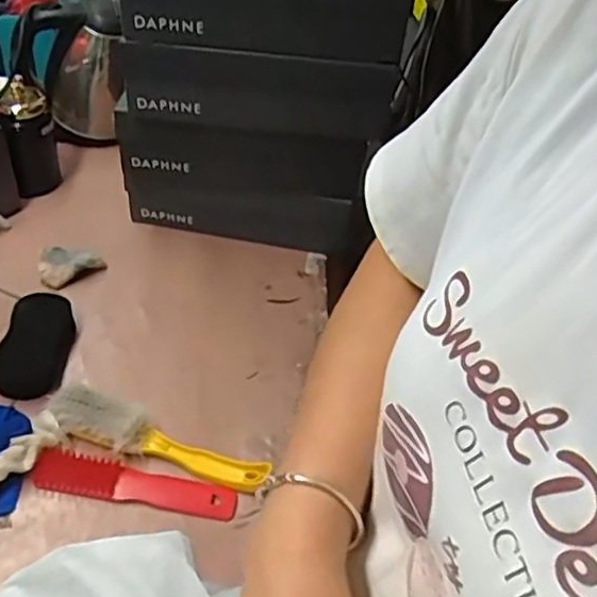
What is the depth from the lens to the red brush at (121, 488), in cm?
65.8
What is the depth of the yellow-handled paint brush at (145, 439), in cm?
68.0
